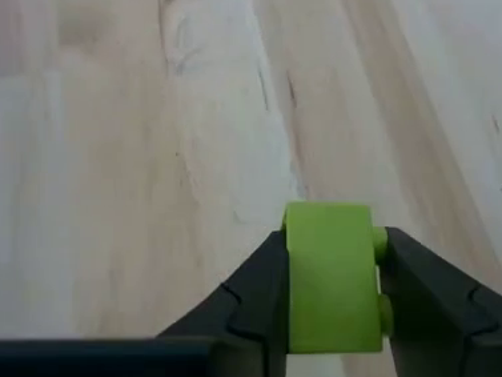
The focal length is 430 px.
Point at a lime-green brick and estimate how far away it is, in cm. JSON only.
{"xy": [336, 323], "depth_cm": 8.9}
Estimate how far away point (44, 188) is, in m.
0.168
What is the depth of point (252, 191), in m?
0.177
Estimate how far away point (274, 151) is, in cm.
18.4
